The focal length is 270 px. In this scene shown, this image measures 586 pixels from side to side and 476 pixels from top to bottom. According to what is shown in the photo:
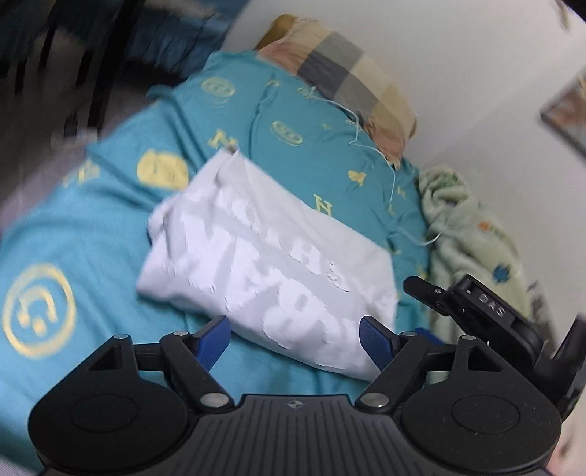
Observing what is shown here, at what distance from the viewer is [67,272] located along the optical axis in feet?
0.571

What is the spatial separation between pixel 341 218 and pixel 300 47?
796 millimetres

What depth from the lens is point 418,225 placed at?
78.9 centimetres

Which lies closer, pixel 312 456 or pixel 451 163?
pixel 312 456

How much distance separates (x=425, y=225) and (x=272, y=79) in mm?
657

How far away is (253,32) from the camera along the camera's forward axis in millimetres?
969

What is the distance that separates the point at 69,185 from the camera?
0.701 feet

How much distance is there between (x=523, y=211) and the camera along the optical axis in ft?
2.656

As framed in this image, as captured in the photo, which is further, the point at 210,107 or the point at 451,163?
the point at 451,163

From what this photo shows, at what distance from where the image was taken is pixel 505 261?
20.62 inches

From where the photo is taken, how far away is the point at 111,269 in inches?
7.92

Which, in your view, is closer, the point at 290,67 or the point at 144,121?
the point at 144,121

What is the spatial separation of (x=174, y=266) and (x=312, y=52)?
3.340ft

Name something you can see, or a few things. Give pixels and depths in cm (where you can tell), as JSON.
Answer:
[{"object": "teal bed sheet", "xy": [92, 227], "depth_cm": 20.5}, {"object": "white garment", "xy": [267, 278]}]

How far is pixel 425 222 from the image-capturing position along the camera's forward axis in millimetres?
845

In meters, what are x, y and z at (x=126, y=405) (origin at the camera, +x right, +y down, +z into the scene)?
(-0.042, 0.037, 0.050)

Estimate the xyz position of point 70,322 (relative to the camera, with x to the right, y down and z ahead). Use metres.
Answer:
(-0.178, 0.053, 0.158)

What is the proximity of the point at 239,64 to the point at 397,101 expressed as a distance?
2.437 ft
